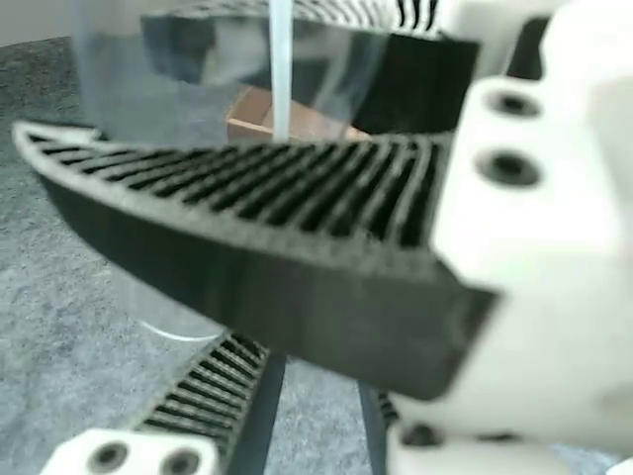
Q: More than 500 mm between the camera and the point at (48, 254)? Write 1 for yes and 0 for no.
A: 1
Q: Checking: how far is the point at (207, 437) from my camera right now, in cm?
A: roughly 8.6 cm
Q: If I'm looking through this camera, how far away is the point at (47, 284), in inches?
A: roughly 34.4 in
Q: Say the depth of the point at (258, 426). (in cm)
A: roughly 10.0 cm
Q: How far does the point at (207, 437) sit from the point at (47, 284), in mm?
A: roughly 934 mm
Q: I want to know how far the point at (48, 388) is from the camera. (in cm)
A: roughly 74.6 cm
